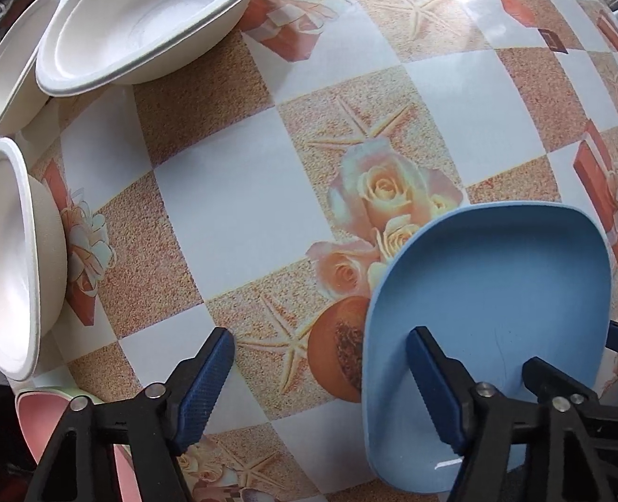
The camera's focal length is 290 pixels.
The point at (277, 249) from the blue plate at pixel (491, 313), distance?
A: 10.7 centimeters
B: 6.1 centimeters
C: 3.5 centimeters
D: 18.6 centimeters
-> A
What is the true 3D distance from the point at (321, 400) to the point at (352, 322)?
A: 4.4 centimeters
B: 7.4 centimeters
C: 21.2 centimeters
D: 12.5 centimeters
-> A
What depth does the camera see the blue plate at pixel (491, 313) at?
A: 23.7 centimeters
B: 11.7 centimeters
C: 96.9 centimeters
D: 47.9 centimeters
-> B
